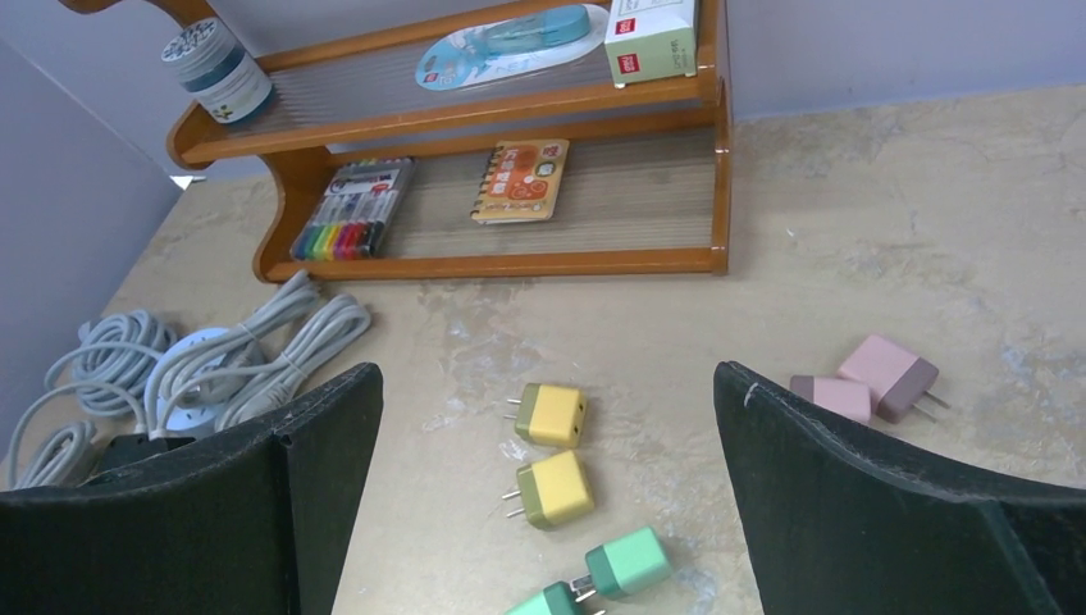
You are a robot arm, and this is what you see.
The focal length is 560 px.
**Considering only the image's vertical axis, to reach the green plug at (628,563), which way does the yellow plug at (548,417) need to move? Return JSON.**
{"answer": "down"}

**Would the yellow plug at (548,417) be narrow enough for fingers opened to 10 cm? Return JSON.**
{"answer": true}

